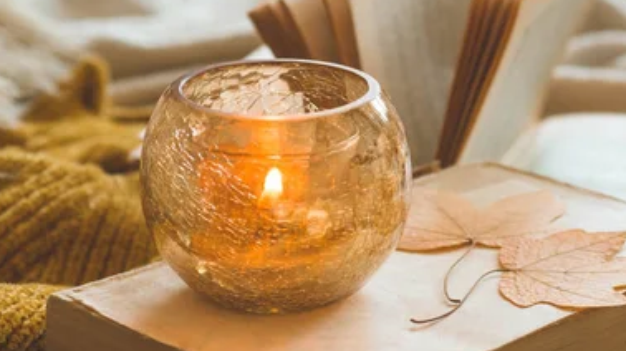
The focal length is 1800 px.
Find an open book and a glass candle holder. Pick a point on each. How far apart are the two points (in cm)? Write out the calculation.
Open book: at (456, 10), depth ≈ 82.4 cm
Glass candle holder: at (274, 182), depth ≈ 60.1 cm
Difference in the image plane ≈ 9.9 cm
Depth difference = 82.4 − 60.1 = 22.3 cm
Distance = √(difference in the image plane² + depth difference²) = √(9.9² + 22.3²) = 24.4 cm
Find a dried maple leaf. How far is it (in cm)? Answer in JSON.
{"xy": [577, 270], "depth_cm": 64.6}
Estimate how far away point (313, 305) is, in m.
0.616
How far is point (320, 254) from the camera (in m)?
0.604
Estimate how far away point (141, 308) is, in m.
0.615
